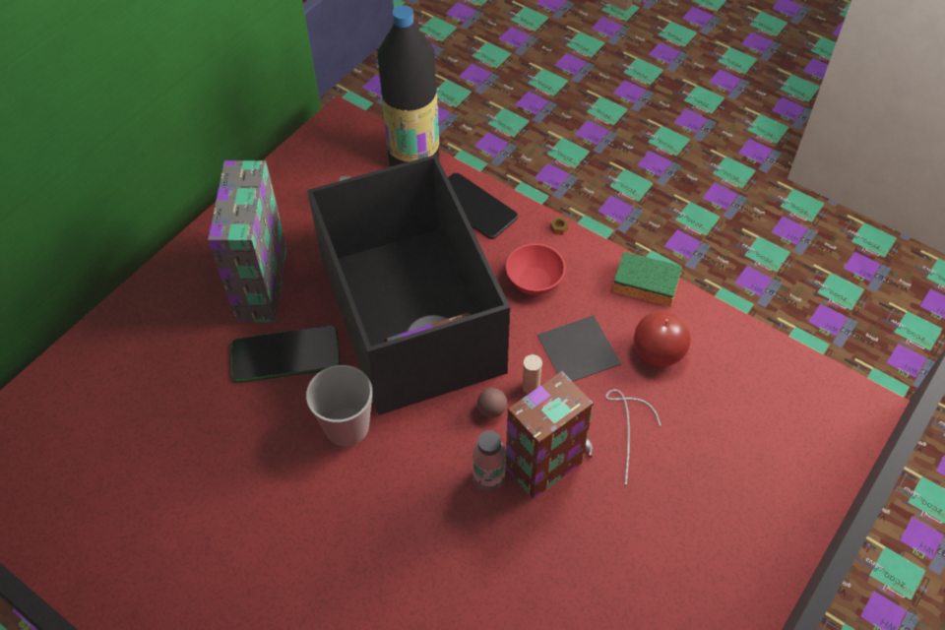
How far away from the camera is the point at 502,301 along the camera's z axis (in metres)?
1.381

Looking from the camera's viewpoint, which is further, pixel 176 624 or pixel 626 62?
pixel 626 62

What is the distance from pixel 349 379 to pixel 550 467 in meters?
0.305

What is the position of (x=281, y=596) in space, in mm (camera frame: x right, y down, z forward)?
(-247, 363, 1327)

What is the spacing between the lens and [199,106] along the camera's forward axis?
165.5 centimetres

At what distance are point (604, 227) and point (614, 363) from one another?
3.784 feet

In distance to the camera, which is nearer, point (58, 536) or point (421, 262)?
point (58, 536)

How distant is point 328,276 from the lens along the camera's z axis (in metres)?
1.602

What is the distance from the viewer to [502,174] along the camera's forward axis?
2.736 m

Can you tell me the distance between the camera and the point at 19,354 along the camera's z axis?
1.592m

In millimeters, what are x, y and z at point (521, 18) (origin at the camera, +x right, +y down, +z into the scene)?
(147, -896, 3097)

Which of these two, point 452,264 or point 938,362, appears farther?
point 452,264

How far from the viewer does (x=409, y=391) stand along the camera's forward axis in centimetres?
145.4

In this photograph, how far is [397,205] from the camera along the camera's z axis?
1.586 metres

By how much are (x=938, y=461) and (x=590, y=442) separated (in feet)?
3.876

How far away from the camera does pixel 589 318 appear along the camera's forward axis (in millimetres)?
1568

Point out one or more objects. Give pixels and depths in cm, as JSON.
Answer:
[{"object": "phone", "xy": [283, 353], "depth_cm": 152.9}, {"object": "bottle", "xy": [488, 462], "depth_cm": 134.4}]

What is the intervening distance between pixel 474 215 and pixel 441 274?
0.128 metres
